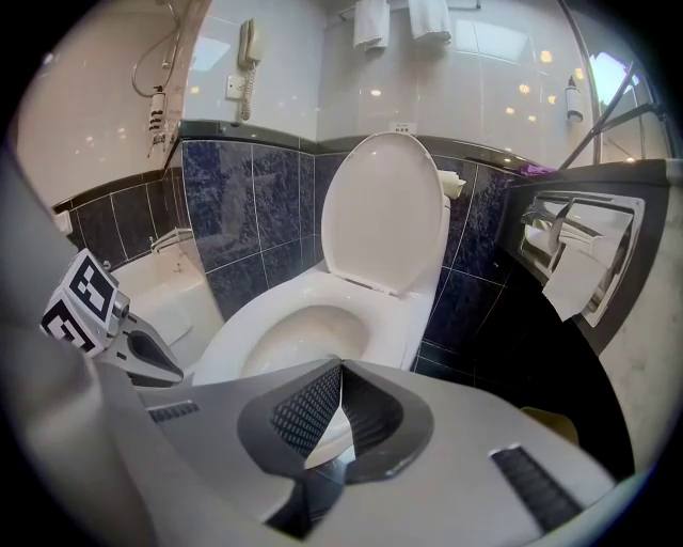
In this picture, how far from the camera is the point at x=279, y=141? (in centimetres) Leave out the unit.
49.4
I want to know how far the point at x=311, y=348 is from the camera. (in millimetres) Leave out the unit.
479
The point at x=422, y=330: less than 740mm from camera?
yes
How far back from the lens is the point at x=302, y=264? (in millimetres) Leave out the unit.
871
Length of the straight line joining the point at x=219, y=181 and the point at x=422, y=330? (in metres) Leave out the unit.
0.715
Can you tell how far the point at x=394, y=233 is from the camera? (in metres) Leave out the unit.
0.417
